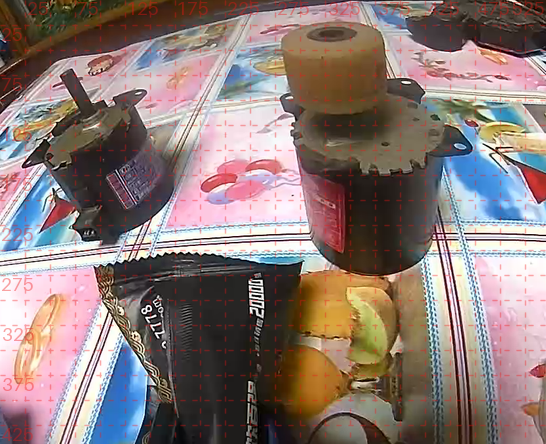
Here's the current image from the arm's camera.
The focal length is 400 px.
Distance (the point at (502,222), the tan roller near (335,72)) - 11.5 centimetres
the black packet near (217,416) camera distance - 9.4 centimetres
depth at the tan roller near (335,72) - 11.6 centimetres
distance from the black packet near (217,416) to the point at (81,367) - 9.7 centimetres
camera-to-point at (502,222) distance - 17.3 centimetres
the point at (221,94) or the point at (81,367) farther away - the point at (221,94)
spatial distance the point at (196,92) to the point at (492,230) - 26.7 centimetres
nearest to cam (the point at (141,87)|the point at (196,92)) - the point at (196,92)
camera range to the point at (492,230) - 17.1 centimetres
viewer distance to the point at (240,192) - 22.2 centimetres
